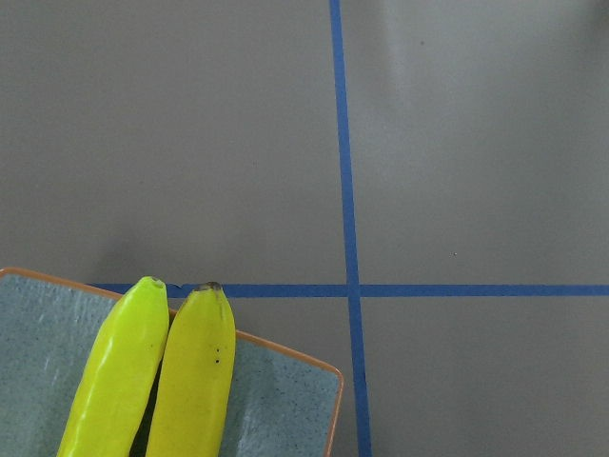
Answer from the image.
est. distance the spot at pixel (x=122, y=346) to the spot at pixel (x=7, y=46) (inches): 10.8
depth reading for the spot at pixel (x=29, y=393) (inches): 9.3
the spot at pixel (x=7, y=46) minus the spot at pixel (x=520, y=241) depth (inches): -2.5
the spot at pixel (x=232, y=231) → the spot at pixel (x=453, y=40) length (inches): 12.1
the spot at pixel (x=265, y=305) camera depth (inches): 13.2
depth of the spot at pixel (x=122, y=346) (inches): 8.8
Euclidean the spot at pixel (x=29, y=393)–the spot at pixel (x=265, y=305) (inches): 6.2
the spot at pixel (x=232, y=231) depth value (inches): 13.6
